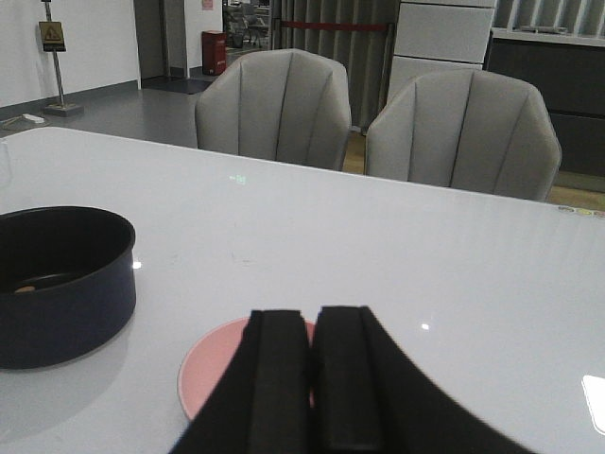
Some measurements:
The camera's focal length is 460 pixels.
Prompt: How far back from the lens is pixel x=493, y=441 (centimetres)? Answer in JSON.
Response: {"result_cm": 6.6}

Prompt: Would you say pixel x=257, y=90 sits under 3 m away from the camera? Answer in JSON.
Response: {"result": true}

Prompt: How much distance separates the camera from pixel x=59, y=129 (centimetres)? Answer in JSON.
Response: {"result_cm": 109.5}

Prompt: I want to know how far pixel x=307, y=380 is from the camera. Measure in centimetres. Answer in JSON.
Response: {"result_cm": 8.6}

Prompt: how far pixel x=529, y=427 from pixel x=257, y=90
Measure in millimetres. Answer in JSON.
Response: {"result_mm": 1262}

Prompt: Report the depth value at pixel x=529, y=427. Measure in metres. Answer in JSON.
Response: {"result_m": 0.394}

